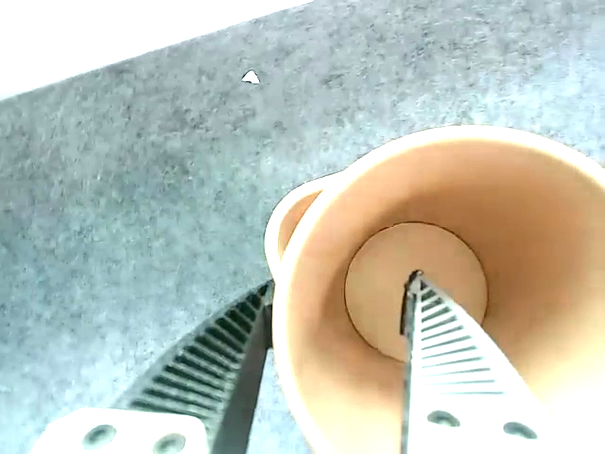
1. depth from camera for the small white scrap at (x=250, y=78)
30.6 cm
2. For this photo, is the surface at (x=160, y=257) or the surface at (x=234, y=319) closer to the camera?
the surface at (x=234, y=319)
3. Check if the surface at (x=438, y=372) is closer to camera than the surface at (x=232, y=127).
yes
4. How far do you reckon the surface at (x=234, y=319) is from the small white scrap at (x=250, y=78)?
23.4 cm
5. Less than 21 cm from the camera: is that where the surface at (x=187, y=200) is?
no
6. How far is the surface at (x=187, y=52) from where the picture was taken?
31.5 cm
